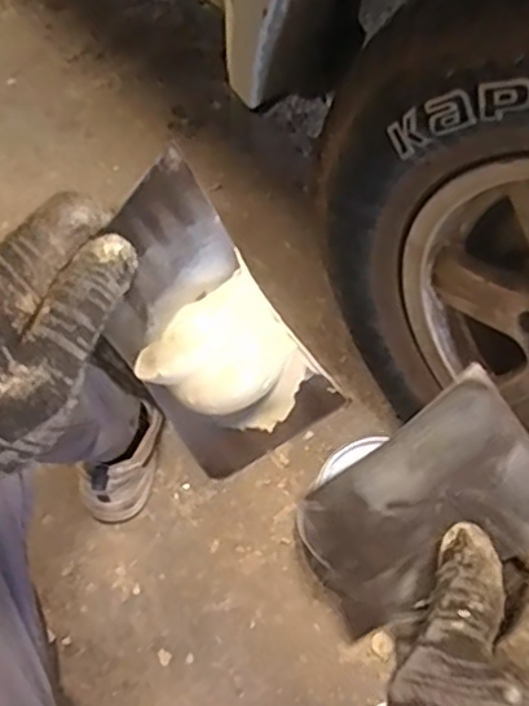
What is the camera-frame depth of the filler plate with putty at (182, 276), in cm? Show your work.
Opposite edges: (129, 195), (293, 438)
Real size across the line of sight ≈ 12.3 cm
Apparent size = sqrt((293 - 129)^2 + (438 - 195)^2) = 293 px
Focal length ≈ 730 px
Depth = focal length * real size / apparent size = 730 * 12.3 / 293 = 30.6 cm
